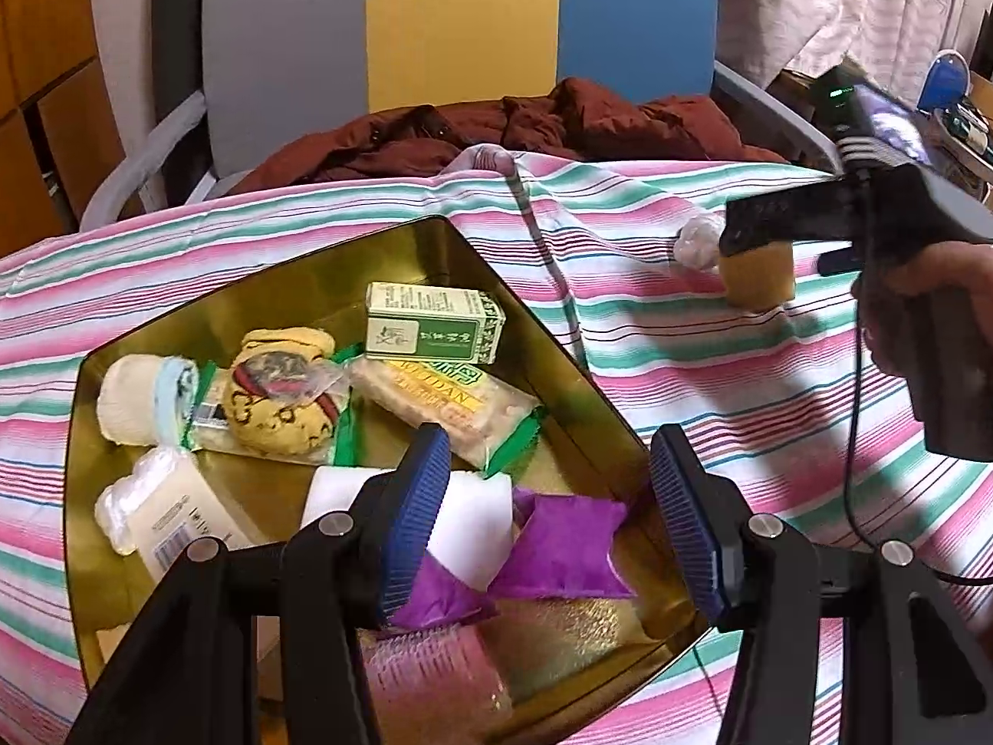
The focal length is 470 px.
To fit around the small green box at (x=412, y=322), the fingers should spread 3.9 cm.
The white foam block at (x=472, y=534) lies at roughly 17.8 cm from the camera.
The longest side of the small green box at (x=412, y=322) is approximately 7.0 cm.
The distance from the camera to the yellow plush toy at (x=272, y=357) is 18.6 cm.
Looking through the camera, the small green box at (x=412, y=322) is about 23.1 cm away.
